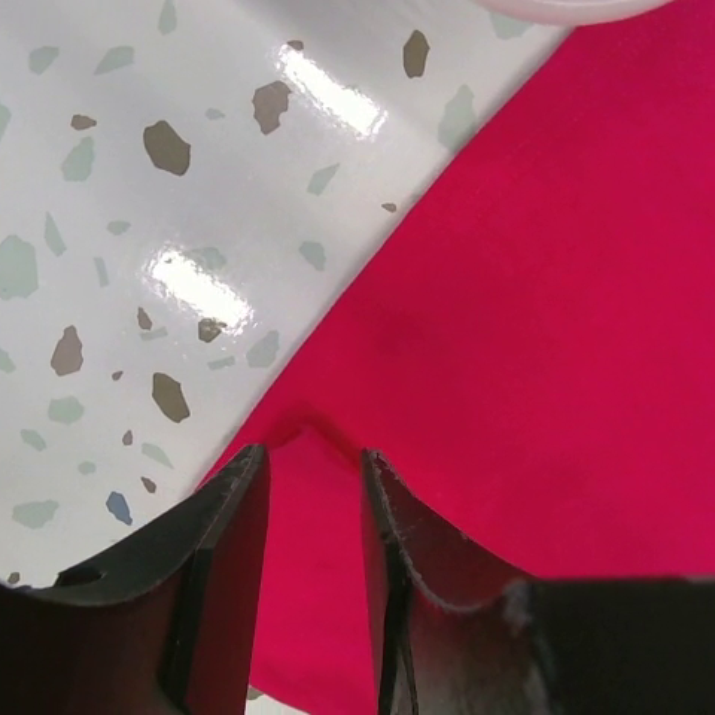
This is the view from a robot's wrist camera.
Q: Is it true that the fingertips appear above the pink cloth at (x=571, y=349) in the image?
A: no
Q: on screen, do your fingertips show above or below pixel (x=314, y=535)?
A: above
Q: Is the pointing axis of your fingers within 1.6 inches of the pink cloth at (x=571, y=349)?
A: no
